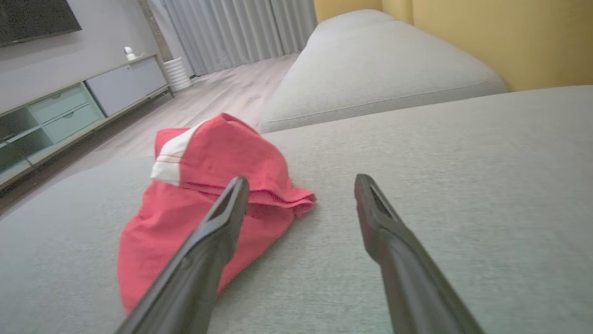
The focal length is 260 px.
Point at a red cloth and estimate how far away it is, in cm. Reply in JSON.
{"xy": [218, 151], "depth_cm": 20.2}
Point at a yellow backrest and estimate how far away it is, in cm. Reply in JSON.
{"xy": [534, 8], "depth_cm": 44.4}
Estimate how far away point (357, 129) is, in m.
0.37
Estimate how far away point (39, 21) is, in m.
1.90
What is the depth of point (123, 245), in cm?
20.1
